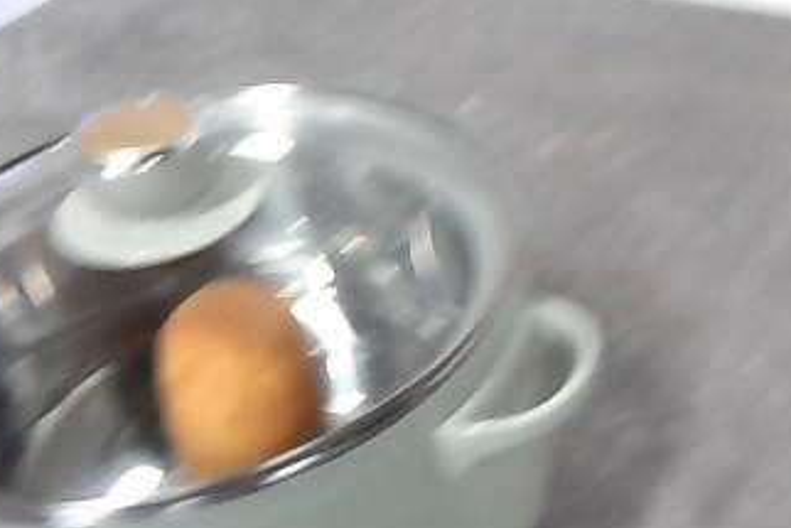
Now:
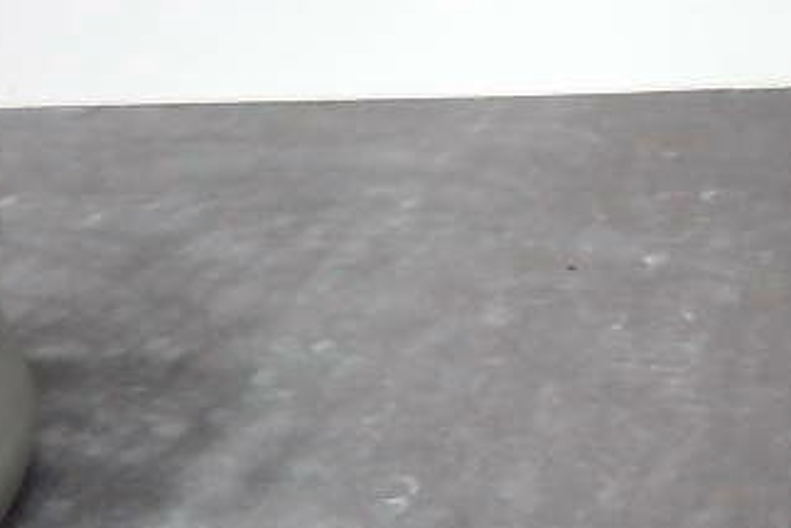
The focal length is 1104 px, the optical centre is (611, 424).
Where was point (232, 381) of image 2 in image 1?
[678, 395]
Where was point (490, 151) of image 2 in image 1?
out of view
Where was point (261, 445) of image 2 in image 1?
[707, 476]
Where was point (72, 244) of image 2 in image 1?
[531, 180]
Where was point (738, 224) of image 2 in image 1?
out of view
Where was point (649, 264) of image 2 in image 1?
out of view
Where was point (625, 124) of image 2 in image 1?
out of view
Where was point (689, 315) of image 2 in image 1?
out of view
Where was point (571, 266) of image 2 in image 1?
out of view
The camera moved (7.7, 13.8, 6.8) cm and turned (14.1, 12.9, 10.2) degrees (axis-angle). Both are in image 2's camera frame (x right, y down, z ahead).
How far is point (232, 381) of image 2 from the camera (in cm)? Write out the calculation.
Same point in image 1: (678, 395)
Lens distortion: small
With the camera's turn undone = (678, 395) rotated by (-14.1, -12.9, -10.2) degrees = (445, 683)
Parallax in y = 683 - 381 = 302 px
Pixels from centre = 683 - 424 = 259 px
Depth = (focal length * move down - pixels from centre * move ahead) / parallax = (1104 * 13.8 - 259 * 6.8) / 302 = (15235.2 - 1761.2) / 302 = 13474 / 302 = 44.6 cm
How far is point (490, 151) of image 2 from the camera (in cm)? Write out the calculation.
Same point in image 1: out of view, so can't triangulate
Estimated depth: about 68.1 cm
